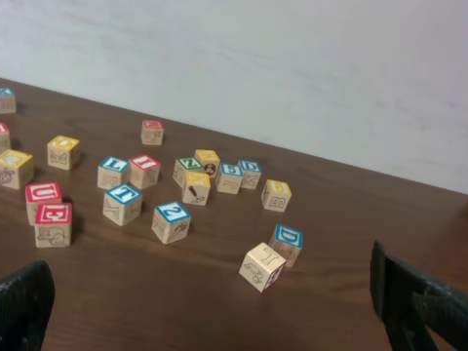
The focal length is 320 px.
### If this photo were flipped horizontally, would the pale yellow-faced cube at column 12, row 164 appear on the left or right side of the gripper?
right

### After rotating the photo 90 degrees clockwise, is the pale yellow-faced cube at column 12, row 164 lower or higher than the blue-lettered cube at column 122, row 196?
higher

